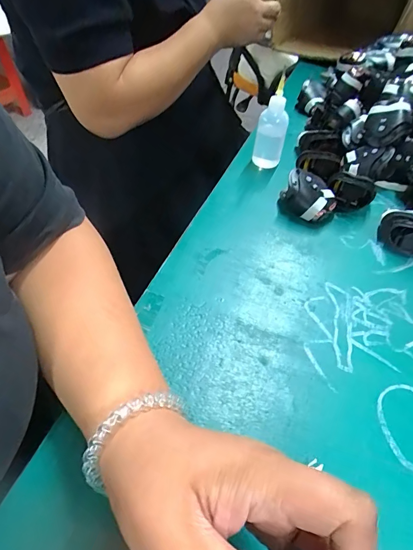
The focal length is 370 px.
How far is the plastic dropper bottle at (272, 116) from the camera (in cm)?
48.1
